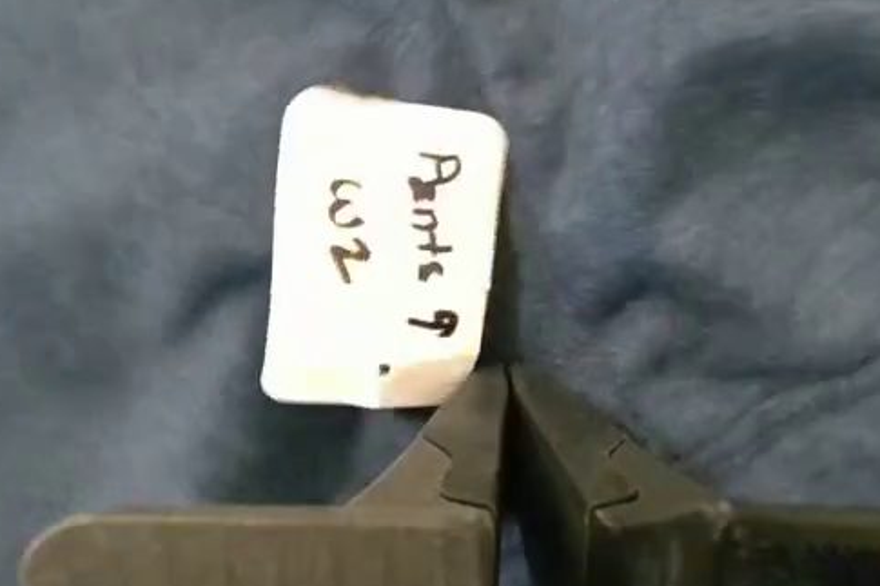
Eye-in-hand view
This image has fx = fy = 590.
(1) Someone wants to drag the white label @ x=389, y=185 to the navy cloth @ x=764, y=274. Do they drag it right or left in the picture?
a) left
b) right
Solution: b
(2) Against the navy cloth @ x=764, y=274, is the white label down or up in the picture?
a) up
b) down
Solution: a
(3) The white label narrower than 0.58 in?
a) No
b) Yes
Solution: a
